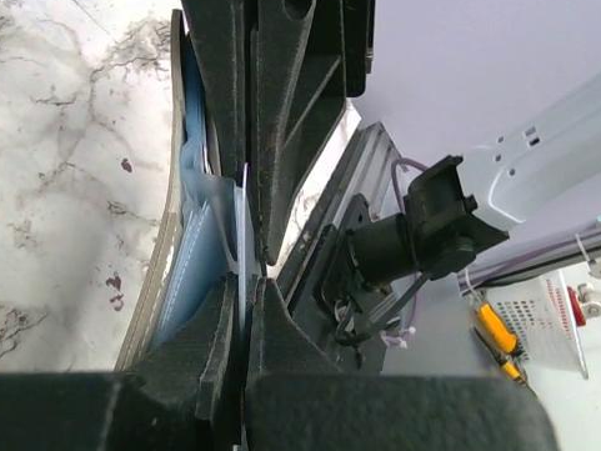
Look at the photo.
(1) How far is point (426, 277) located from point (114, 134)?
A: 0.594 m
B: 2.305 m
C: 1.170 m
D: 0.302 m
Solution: D
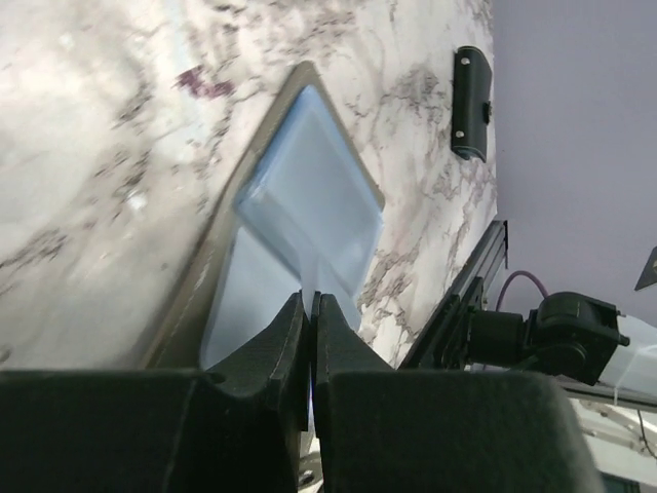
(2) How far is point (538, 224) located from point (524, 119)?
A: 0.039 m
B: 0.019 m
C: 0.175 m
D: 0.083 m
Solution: C
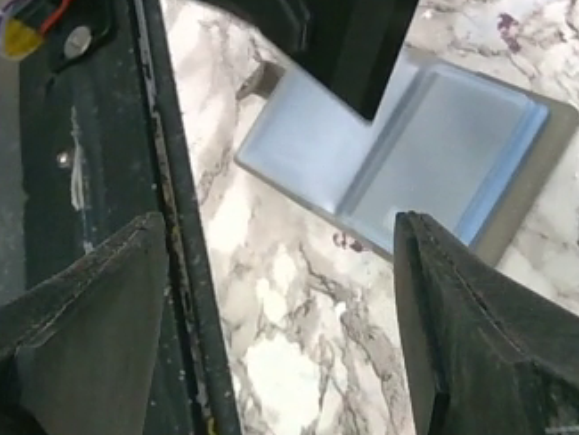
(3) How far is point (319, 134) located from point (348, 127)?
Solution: 0.016 m
